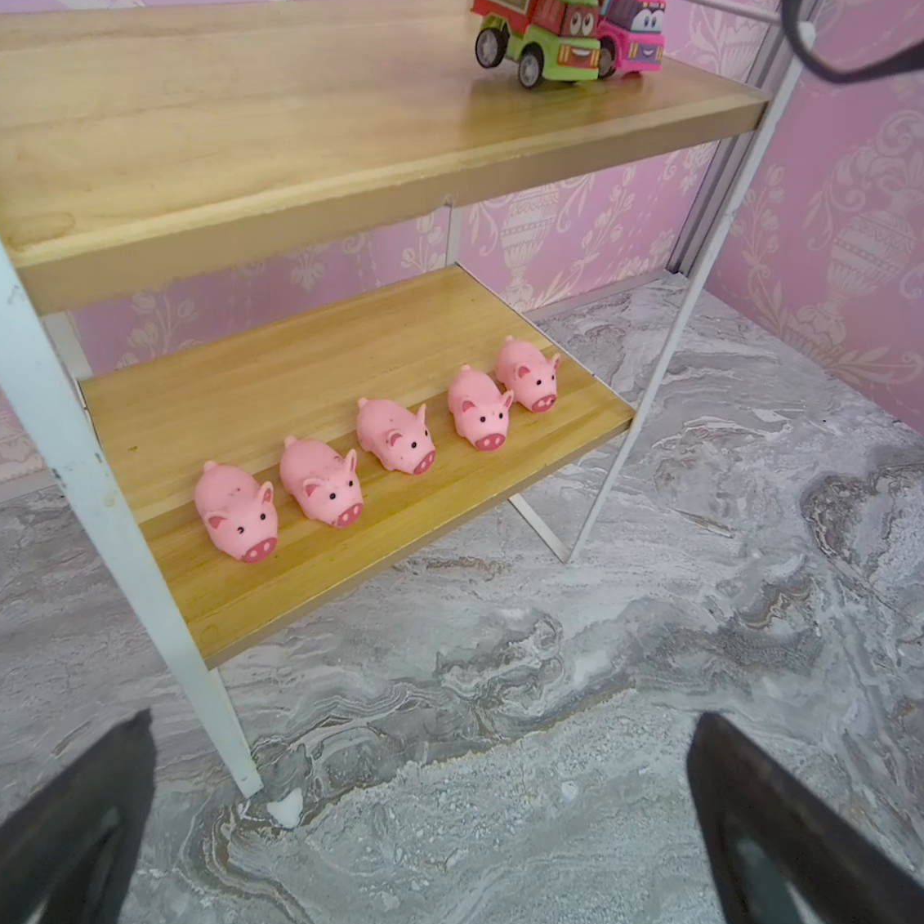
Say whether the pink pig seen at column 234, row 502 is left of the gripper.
yep
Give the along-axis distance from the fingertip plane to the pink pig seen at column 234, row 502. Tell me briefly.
15.0 cm or so.
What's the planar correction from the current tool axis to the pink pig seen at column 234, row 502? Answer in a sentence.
Move the gripper 8.6 cm left and 5.4 cm down.
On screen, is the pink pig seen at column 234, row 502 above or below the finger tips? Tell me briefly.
In the photo, the pink pig seen at column 234, row 502 is above the finger tips.
